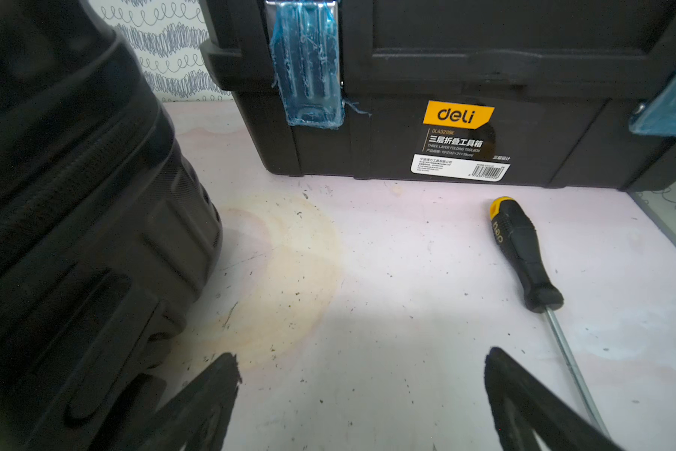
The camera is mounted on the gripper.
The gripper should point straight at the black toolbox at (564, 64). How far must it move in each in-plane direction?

Go 12.4 cm right and 9.9 cm up.

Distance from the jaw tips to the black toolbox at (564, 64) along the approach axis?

About 11.4 cm, forward only.

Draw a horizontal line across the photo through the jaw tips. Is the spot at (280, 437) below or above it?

The spot at (280, 437) appears below the jaw tips in the photo.

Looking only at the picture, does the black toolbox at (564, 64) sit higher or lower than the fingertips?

In the picture, the black toolbox at (564, 64) appears higher than the fingertips.

